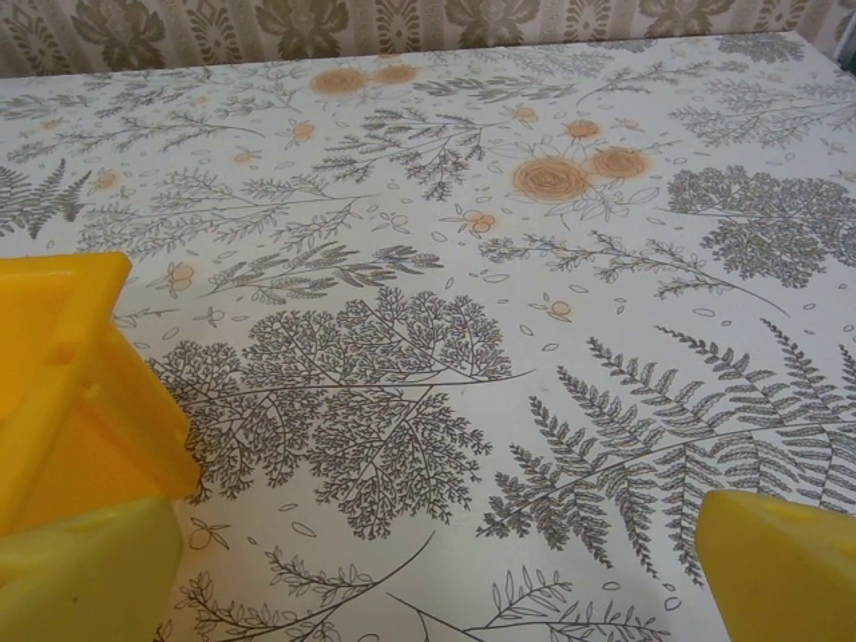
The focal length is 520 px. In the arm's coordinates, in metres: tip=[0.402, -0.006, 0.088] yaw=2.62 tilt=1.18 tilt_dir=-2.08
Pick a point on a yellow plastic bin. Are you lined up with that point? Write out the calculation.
Yellow plastic bin: pixel (94, 431)
Where the gripper would land if lowered vertically: (450, 620)
Error right in the picture ≈ -0.086 m
Error up in the picture ≈ 0.031 m
Picture right, in the arm's axes = (cos(yaw), sin(yaw)) = (cos(2.62), sin(2.62)) = (-0.867, 0.498)
Picture up, in the arm's axes = (-sin(yaw), cos(yaw)) = (-0.498, -0.867)
Move = error right × picture right + error up × picture up = -0.086 × (-0.867, 0.498) + 0.031 × (-0.498, -0.867) = (0.059, -0.070) m
Goal = tip + move = (0.402, -0.006) + (0.059, -0.070) = (0.461, -0.076) m
Distance to move = √(0.059² + (-0.070)²) = 0.092 m
Lined up (within 0.02 m)? 0.092 ≥ 0.02, so no
